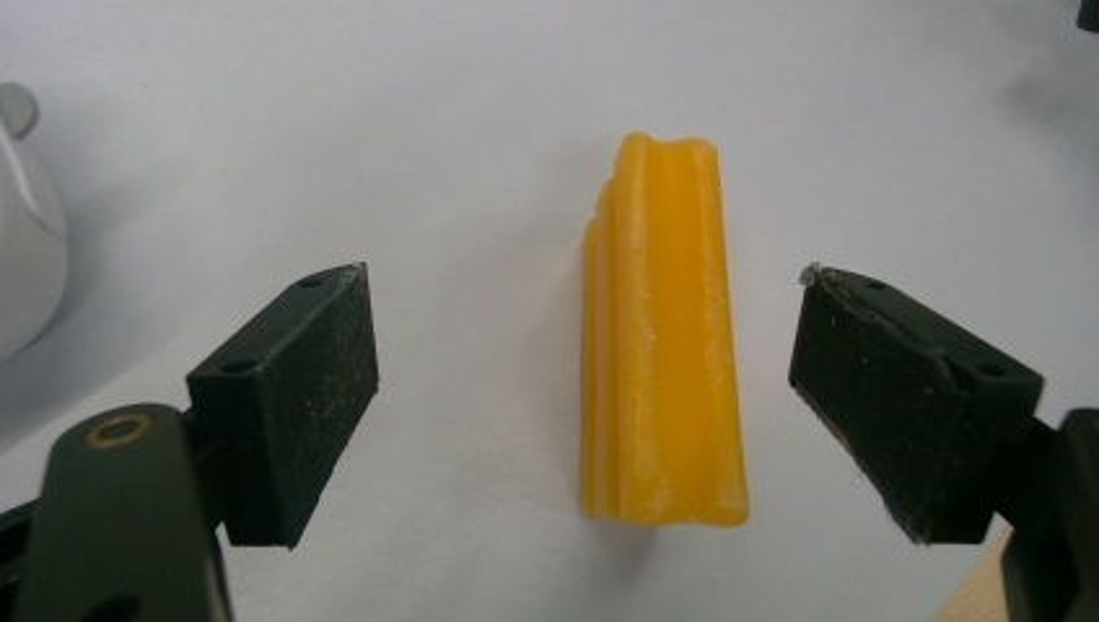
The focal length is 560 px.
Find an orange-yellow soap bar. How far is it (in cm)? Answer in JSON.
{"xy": [662, 467], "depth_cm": 13.5}
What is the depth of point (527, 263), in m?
0.221
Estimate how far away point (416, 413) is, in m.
0.197
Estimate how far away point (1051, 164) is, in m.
0.269
